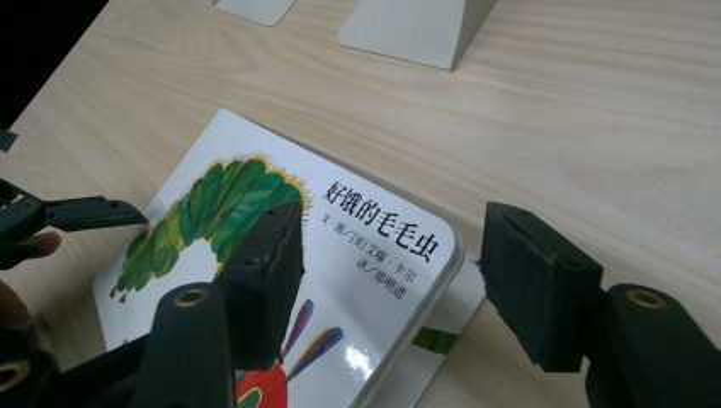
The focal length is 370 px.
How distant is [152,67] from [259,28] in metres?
0.115

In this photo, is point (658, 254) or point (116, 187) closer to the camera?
point (658, 254)

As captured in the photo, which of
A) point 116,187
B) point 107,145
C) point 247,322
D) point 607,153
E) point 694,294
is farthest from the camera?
point 107,145

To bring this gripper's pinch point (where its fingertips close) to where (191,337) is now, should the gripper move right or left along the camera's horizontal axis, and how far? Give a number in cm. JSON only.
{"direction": "left", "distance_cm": 3.5}

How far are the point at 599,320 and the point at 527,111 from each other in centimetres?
11.6

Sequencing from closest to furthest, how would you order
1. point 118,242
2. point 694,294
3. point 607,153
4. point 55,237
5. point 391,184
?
point 694,294, point 607,153, point 391,184, point 55,237, point 118,242

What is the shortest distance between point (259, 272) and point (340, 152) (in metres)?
0.131

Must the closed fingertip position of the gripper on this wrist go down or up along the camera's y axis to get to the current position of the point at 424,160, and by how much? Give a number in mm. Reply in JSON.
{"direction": "up", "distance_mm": 27}

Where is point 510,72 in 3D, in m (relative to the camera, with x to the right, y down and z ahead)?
(0.070, -0.061, 0.171)

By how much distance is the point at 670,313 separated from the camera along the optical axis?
62mm

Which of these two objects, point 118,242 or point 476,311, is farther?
point 118,242

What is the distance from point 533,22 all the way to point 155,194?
0.806ft

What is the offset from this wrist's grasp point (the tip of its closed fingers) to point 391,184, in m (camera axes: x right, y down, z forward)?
(0.006, -0.016, 0.063)

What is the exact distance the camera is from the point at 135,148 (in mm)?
279

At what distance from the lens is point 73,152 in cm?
31.8

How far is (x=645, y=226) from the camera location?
12.7 centimetres

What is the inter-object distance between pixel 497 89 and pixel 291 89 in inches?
4.82

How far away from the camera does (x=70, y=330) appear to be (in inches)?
9.18

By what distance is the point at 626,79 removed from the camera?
14.8 centimetres

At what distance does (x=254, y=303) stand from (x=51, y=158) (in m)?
0.369

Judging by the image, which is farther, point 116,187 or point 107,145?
point 107,145

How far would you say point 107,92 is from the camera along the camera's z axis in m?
0.332

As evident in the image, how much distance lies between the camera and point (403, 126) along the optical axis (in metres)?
0.184

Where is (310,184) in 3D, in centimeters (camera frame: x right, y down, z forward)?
(-2.3, -0.9, 17.5)

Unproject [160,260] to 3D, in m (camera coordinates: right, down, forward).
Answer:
(-0.113, 0.033, 0.209)

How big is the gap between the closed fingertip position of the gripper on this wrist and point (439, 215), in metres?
0.054

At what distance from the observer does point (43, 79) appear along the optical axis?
0.442 metres
